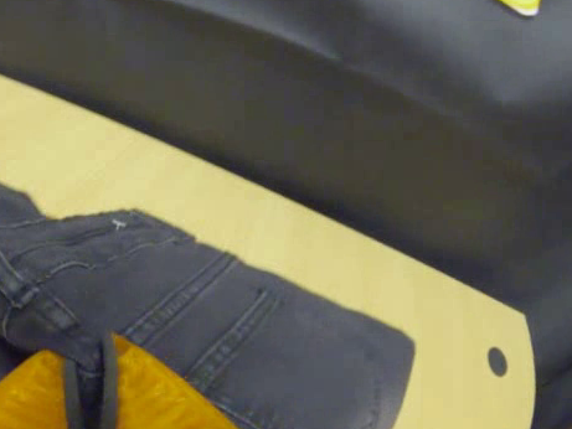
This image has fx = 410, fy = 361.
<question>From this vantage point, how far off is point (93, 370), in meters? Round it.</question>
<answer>The camera is 0.12 m from point (93, 370).</answer>
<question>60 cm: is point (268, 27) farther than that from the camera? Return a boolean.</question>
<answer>False</answer>
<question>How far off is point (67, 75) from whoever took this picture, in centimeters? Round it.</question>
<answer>Depth: 52 cm.</answer>
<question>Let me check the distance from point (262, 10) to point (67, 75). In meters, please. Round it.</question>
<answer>About 0.33 m apart.</answer>
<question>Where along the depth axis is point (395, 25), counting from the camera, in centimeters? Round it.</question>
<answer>Roughly 47 cm from the viewpoint.</answer>
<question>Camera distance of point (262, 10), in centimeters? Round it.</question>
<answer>Roughly 46 cm from the viewpoint.</answer>
